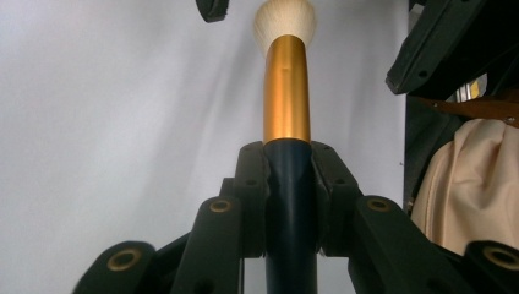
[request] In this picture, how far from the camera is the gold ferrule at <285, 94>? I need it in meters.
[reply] Approximately 0.087 m.
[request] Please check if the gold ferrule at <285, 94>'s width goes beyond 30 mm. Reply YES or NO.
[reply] NO.
